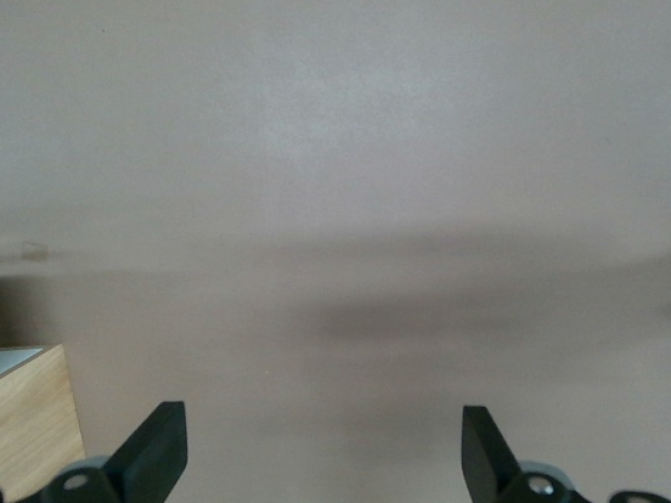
(1) Quick one: depth of point 463,202?
Solution: Estimated at 51.2cm.
(2) Quick one: depth of point 526,147?
Solution: Estimated at 49.5cm.
(3) Quick one: depth of point 142,337?
Solution: Estimated at 57.3cm.
(4) Quick one: depth of point 616,1?
Solution: Estimated at 46.0cm.
(5) Quick one: depth of point 395,436?
Solution: Estimated at 57.5cm.
(6) Quick one: depth of point 496,84?
Solution: Estimated at 48.5cm.
